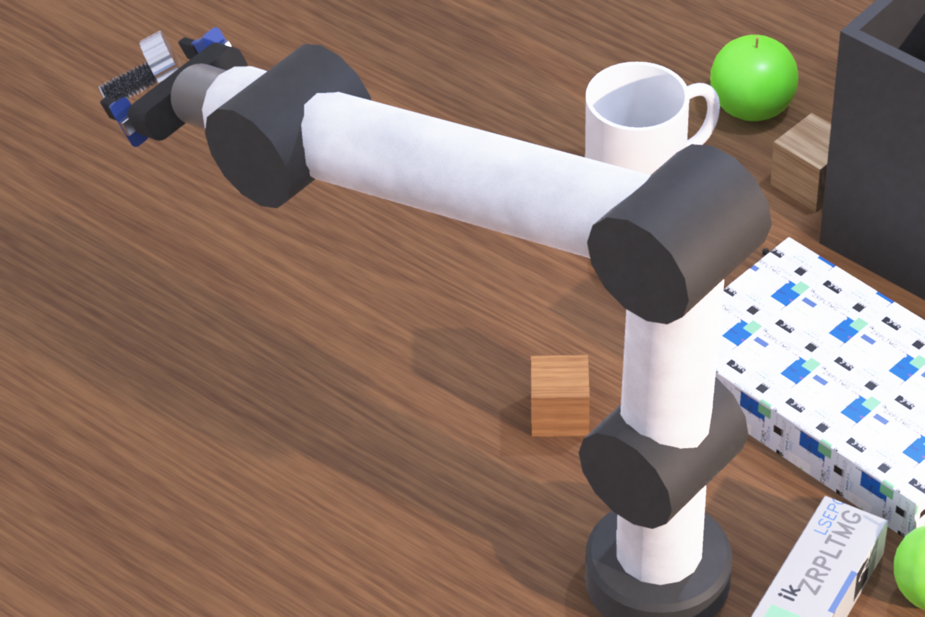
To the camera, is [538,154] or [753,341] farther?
[753,341]

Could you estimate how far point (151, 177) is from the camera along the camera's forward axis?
2.254 meters

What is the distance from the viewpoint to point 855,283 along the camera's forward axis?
2.089 meters

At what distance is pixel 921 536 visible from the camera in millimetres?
1903

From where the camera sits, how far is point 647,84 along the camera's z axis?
2.200 m

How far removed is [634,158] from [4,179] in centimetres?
52.2

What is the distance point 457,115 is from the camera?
2.299 meters

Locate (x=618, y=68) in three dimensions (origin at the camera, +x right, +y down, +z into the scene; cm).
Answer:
(12.4, -19.1, 218.6)

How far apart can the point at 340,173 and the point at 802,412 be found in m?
0.417

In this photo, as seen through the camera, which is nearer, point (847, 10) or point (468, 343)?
point (468, 343)

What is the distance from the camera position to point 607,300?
2145mm

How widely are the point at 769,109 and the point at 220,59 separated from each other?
0.514 meters

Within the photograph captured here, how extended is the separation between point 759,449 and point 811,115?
325 mm

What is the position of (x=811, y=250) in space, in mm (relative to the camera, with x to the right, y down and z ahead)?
(277, -46, 2178)

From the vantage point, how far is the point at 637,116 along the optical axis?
2226mm

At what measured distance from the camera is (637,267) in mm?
1672

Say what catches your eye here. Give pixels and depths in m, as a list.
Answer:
- block (802, 162): 2.184 m
- mug (642, 115): 2.224 m
